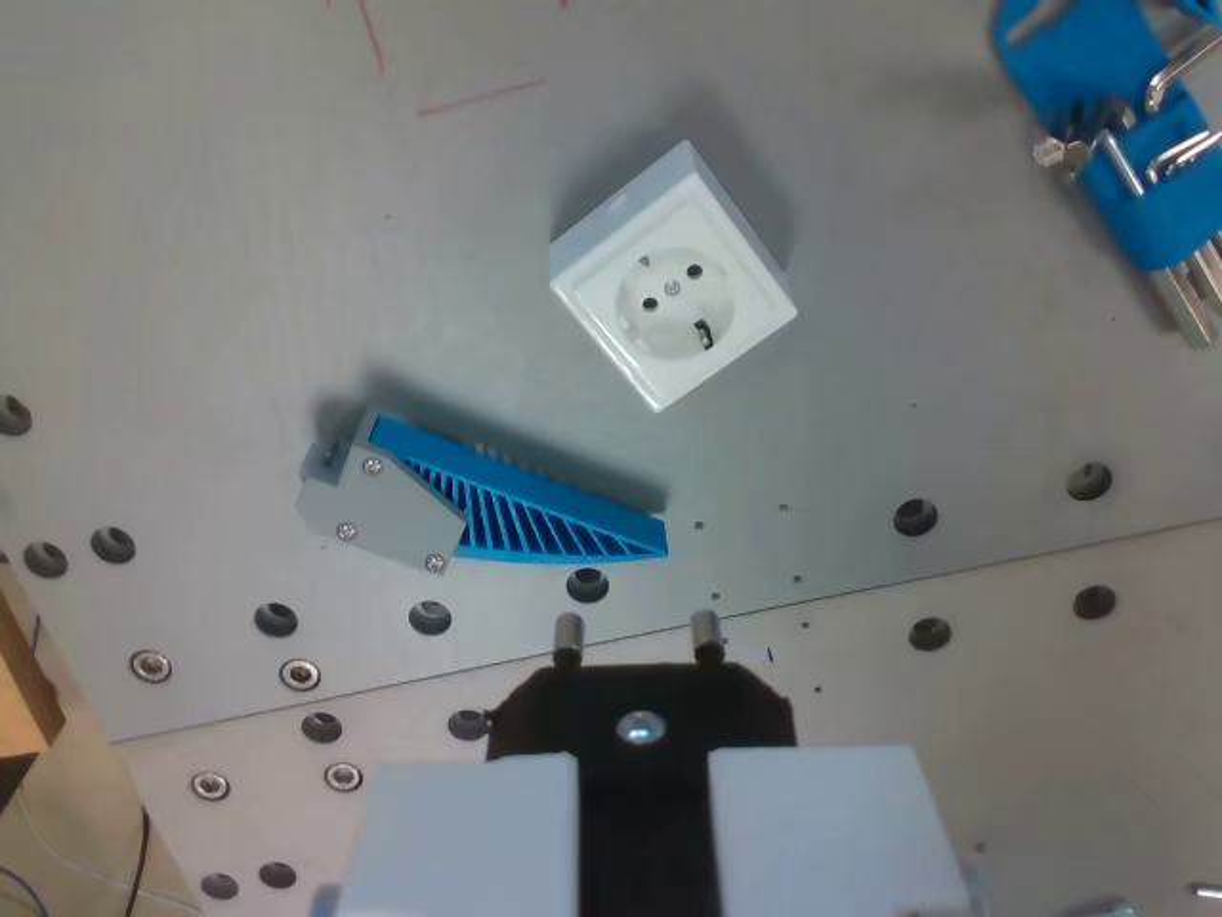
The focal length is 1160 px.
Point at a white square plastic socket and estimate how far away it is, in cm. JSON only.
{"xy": [669, 277], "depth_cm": 39.4}
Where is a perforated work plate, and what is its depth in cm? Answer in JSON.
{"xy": [252, 253], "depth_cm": 42.1}
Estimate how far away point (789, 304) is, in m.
0.386
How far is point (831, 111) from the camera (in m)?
0.404
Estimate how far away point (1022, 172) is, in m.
0.416
